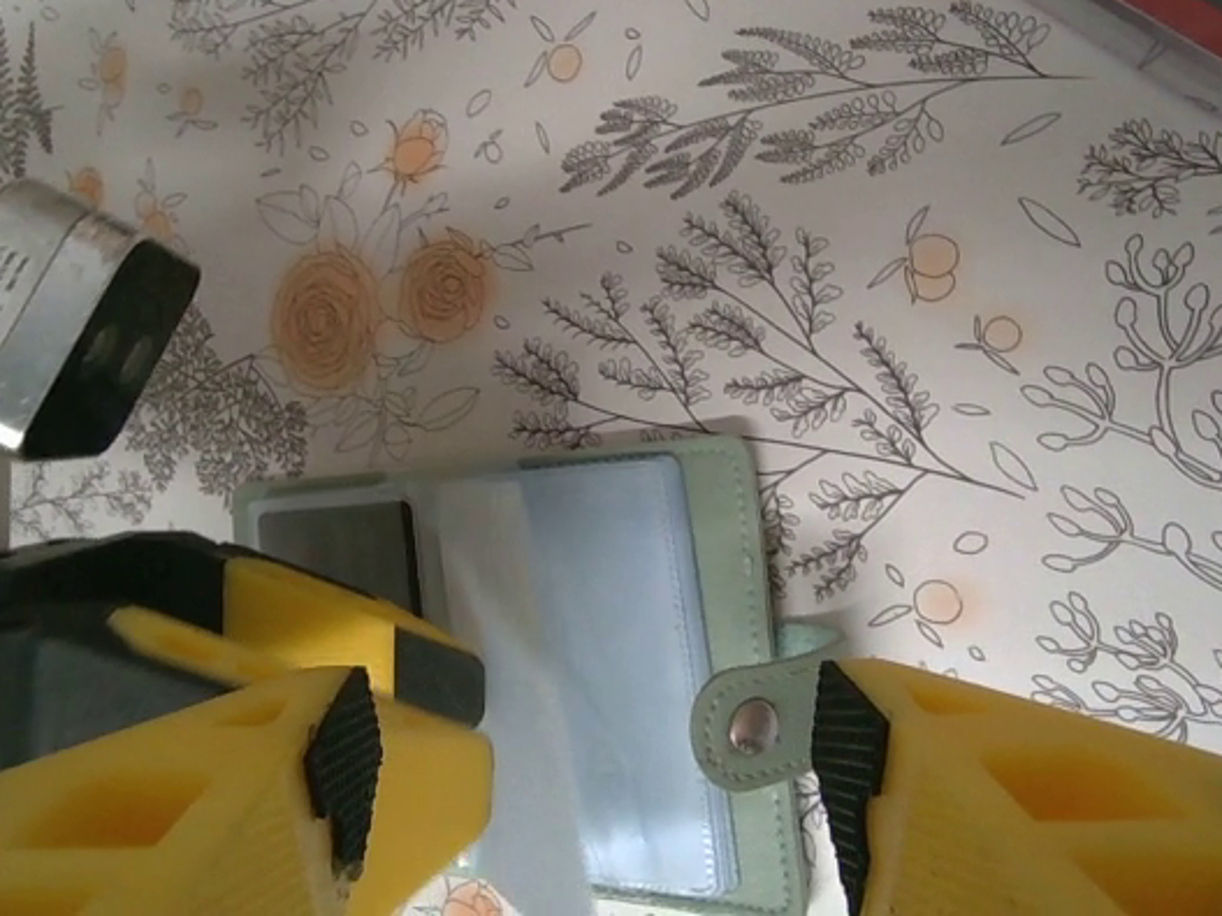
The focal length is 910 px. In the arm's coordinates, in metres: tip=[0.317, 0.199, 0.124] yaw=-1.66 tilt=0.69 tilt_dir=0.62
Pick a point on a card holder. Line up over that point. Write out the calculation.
Card holder: at (520, 550)
Spot straight below the gripper: (840, 553)
Gap right in the image ≈ -0.074 m
Gap up in the image ≈ -0.003 m
Image right, in the arm's axes = (cos(yaw), sin(yaw)) = (cos(-1.66), sin(-1.66)) = (-0.089, -0.996)
Image up, in the arm's axes = (-sin(yaw), cos(yaw)) = (0.996, -0.089)
Move = gap right · image right + gap up · image up = -0.074 · (-0.089, -0.996) + (-0.003) · (0.996, -0.089) = (0.004, 0.074) m
Target = tip + move = (0.317, 0.199) + (0.004, 0.074) = (0.321, 0.273) m
Length of the move = √(0.004² + 0.074²) = 0.074 m
Already lined up (within 0.02 m)? 0.074 ≥ 0.02, so no
